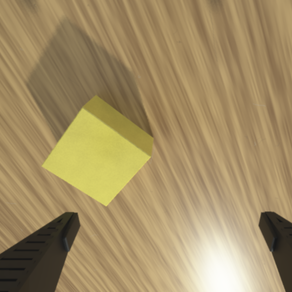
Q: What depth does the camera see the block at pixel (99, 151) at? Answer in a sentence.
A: Seen from the camera, the block at pixel (99, 151) lies at a depth of 5.8 in.
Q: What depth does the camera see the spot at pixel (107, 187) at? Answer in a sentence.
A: Seen from the camera, the spot at pixel (107, 187) lies at a depth of 6.2 in.
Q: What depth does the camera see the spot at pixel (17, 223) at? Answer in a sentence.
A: Seen from the camera, the spot at pixel (17, 223) lies at a depth of 8.4 in.
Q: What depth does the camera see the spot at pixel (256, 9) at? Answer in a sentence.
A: Seen from the camera, the spot at pixel (256, 9) lies at a depth of 5.3 in.
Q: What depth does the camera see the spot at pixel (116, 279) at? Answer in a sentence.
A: Seen from the camera, the spot at pixel (116, 279) lies at a depth of 9.3 in.
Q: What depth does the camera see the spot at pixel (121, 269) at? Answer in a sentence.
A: Seen from the camera, the spot at pixel (121, 269) lies at a depth of 9.0 in.
